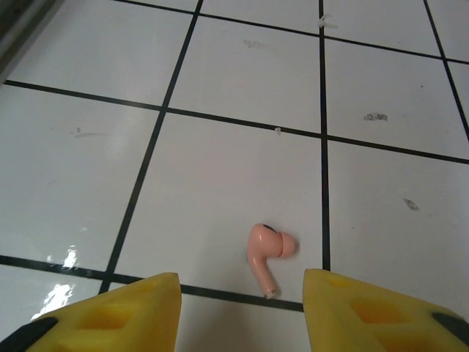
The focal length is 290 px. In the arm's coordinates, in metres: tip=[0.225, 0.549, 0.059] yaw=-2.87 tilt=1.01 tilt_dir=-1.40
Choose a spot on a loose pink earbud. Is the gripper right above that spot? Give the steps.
Loose pink earbud: pixel (267, 253)
Spot straight below the gripper: (226, 304)
Offset right in the picture ≈ 0.019 m
Offset up in the picture ≈ 0.022 m
Picture right, in the arm's axes = (cos(yaw), sin(yaw)) = (cos(-2.87), sin(-2.87)) = (-0.963, -0.268)
Picture up, in the arm's axes = (-sin(yaw), cos(yaw)) = (0.268, -0.963)
Move = offset right · picture right + offset up · picture up = 0.019 · (-0.963, -0.268) + 0.022 · (0.268, -0.963) = (-0.012, -0.026) m
New position = tip + move = (0.225, 0.549) + (-0.012, -0.026) = (0.213, 0.523) m
Distance to move = √((-0.012)² + (-0.026)²) = 0.029 m
Lined up (within 0.02 m)? 0.029 ≥ 0.02, so no
